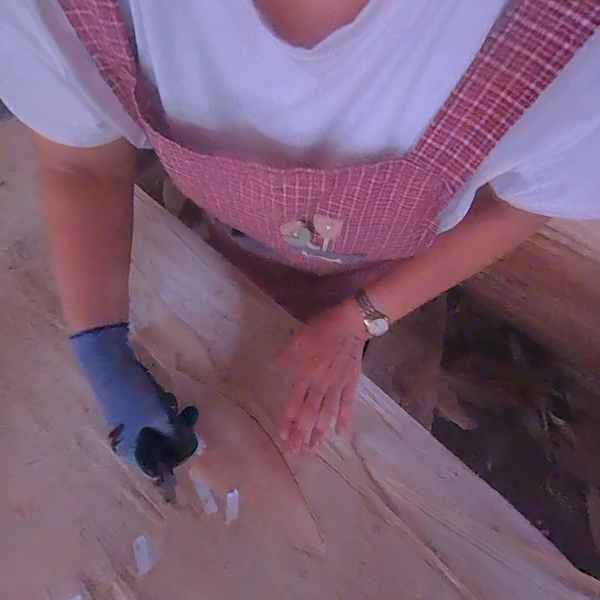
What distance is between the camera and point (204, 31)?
0.181 metres

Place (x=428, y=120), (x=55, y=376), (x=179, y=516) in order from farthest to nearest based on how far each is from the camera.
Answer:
(x=55, y=376), (x=179, y=516), (x=428, y=120)

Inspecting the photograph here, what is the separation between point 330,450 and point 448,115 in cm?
37.6

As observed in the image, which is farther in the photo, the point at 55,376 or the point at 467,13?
the point at 55,376

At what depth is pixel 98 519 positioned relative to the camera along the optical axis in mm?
399

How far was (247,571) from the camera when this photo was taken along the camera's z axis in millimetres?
380

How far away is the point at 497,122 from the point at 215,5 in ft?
0.493

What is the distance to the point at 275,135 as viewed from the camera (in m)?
0.222

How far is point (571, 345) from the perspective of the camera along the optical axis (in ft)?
3.056

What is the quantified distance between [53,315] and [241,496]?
1.225 feet

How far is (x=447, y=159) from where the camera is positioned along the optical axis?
0.607 ft

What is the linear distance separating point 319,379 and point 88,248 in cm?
29.7

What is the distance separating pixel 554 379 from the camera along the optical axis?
944 millimetres

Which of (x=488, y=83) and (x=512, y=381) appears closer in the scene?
(x=488, y=83)

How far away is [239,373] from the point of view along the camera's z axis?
1.530 feet

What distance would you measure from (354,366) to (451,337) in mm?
955

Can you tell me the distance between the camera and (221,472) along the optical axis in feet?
1.375

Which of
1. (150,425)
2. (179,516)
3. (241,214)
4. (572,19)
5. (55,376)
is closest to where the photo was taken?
(572,19)

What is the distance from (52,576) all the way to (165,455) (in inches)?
7.44

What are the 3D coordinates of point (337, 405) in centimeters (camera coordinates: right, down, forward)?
(4.7, 13.2, 42.4)

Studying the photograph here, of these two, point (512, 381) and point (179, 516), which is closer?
point (179, 516)

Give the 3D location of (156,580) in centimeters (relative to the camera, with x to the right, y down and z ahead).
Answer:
(-15.6, 30.5, 37.2)

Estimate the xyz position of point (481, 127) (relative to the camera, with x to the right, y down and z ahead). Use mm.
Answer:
(90, -85, 169)
